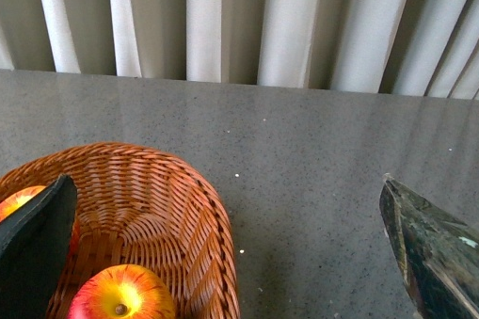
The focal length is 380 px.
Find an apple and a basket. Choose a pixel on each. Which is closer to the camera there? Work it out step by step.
Apple: pixel (125, 297), depth ~ 24.8 cm
Basket: pixel (150, 213), depth ~ 39.3 cm
Compare the depths: 24.8 < 39.3
Answer: apple
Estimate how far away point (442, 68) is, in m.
0.615
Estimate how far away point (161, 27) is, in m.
0.650
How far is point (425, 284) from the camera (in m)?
0.082
